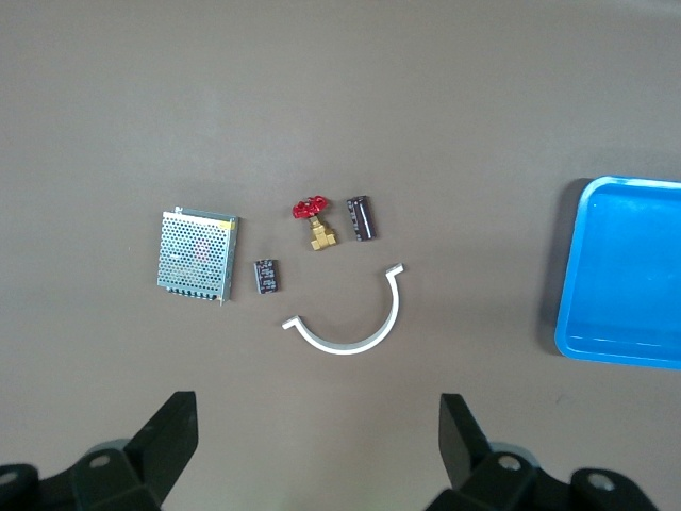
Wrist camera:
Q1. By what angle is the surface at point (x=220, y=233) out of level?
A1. roughly 4 deg

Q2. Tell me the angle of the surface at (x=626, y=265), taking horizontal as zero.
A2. roughly 0 deg

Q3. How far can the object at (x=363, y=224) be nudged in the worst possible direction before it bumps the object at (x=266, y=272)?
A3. roughly 4.9 in

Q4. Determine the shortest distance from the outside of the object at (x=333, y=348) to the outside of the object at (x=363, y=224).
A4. roughly 2.2 in

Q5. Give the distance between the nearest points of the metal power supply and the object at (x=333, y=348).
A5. roughly 3.4 in

